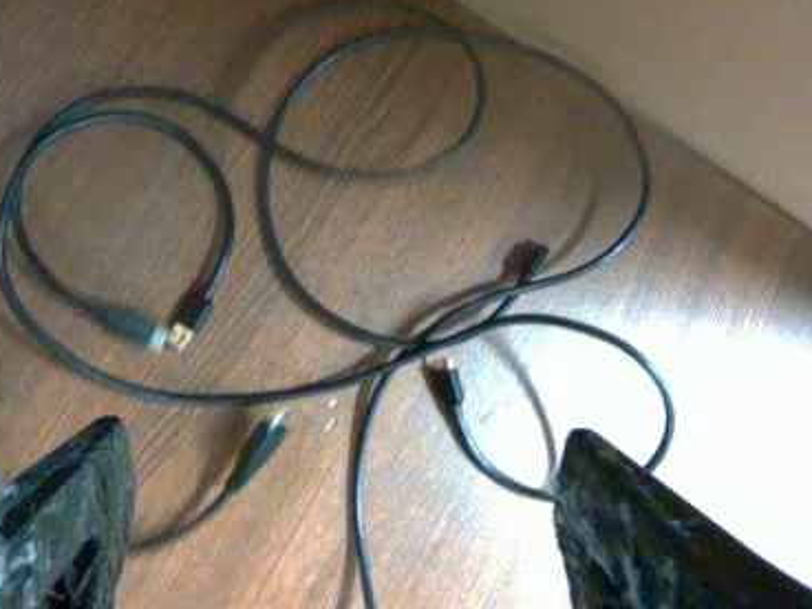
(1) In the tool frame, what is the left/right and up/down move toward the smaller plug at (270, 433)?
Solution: 4.6 centimetres left / 21.2 centimetres down
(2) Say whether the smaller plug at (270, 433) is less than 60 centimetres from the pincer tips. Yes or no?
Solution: yes
